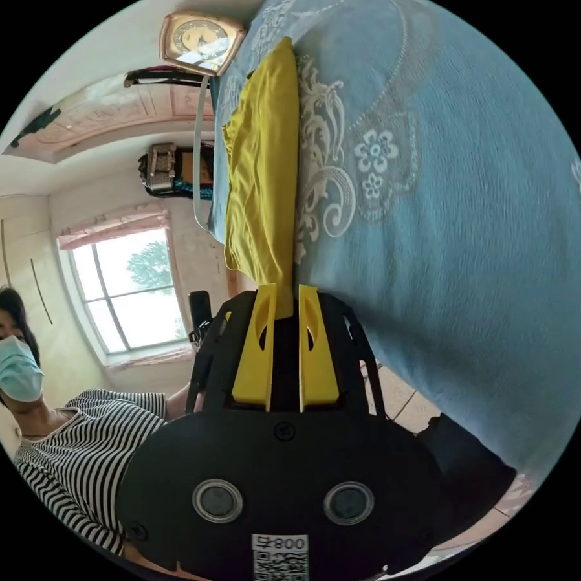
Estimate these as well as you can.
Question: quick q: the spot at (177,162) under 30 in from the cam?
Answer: No

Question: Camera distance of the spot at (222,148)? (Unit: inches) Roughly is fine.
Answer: 21 in

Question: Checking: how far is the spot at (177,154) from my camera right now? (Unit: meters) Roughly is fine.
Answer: 1.50 m

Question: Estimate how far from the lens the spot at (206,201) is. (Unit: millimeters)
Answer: 2536 mm

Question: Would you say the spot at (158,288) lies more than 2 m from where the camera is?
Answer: Yes

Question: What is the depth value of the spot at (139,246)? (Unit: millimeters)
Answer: 2357 mm

